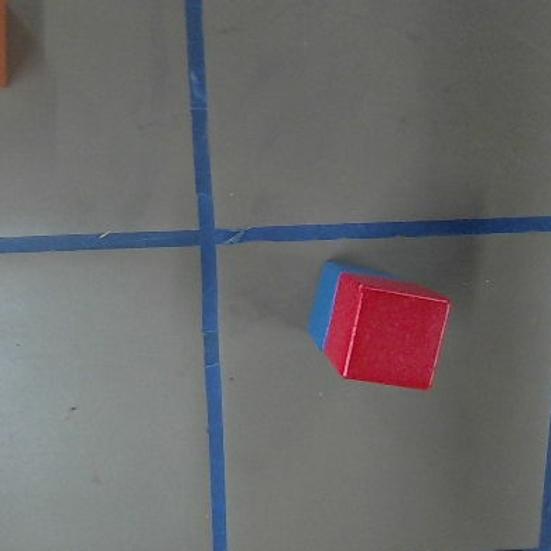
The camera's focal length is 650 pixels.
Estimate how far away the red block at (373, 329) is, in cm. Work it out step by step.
Real span ≈ 5.9 cm
Endpoints: (331, 321), (440, 343)
Span in the image = √((440 − 331)² + (343 − 321)²) = 111 px
Distance from the camera = focal length × real span / span in the image = 650 × 5.9 / 111 = 34.5 cm
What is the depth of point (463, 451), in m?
0.45
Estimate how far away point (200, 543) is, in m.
0.46
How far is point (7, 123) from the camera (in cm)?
38.4
